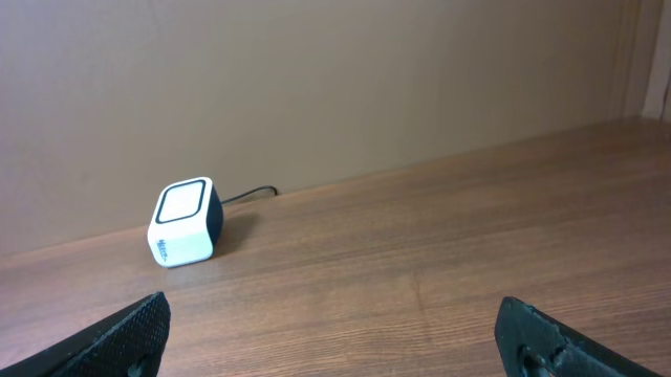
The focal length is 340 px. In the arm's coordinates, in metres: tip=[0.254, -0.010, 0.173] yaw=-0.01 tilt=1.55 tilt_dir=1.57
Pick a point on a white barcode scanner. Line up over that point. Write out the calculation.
White barcode scanner: pixel (187, 220)
Where the gripper would land: below the image
Gap right in the image ≈ -0.244 m
Gap up in the image ≈ 0.343 m
Image right, in the arm's axes = (cos(yaw), sin(yaw)) = (cos(-0.01), sin(-0.01)) = (1.000, -0.010)
Image up, in the arm's axes = (-sin(yaw), cos(yaw)) = (0.010, 1.000)
Move = gap right × image right + gap up × image up = -0.244 × (1.000, -0.010) + 0.343 × (0.010, 1.000) = (-0.241, 0.345) m
Target = tip + move = (0.254, -0.010) + (-0.241, 0.345) = (0.013, 0.335) m
Length of the move = √((-0.241)² + 0.345²) = 0.421 m
Lined up to begin with (within 0.02 m)? 0.421 ≥ 0.02, so no
